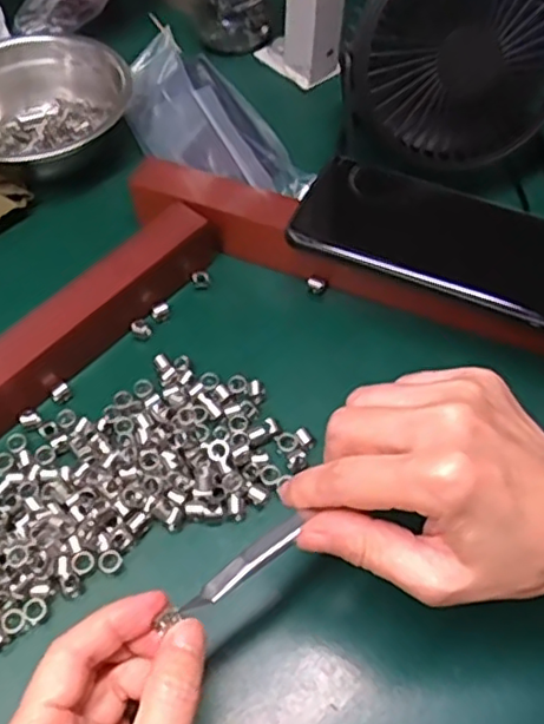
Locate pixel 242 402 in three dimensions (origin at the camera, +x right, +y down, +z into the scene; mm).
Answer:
(-16, 22, 376)

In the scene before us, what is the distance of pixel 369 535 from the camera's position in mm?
254

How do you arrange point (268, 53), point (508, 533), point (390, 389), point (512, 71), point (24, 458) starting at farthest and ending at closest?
1. point (268, 53)
2. point (512, 71)
3. point (24, 458)
4. point (390, 389)
5. point (508, 533)

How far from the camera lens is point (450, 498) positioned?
9.03 inches

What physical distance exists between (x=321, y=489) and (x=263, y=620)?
9.8 centimetres

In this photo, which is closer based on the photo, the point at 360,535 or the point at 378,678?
the point at 360,535

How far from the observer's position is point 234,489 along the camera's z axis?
343 mm

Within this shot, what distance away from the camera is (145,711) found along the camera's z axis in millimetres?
233

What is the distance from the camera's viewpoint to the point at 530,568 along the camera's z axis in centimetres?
24.5

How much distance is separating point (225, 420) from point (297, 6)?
0.306 meters

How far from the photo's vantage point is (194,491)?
34.5 cm

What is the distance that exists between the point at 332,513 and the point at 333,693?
0.099 m

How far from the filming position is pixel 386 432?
0.254m

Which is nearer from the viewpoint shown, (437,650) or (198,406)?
(437,650)

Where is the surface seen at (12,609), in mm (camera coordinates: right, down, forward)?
(-116, 110, 316)

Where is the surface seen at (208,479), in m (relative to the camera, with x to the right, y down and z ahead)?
(-0.031, 0.057, 0.344)

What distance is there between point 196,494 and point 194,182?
0.188m

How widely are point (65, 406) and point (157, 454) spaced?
63mm

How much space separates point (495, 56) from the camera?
0.405 metres

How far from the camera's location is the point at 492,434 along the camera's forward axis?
0.809ft

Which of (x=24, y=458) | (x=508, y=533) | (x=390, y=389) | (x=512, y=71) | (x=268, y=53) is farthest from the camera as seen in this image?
(x=268, y=53)

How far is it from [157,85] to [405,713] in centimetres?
41.1

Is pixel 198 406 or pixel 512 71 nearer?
pixel 198 406
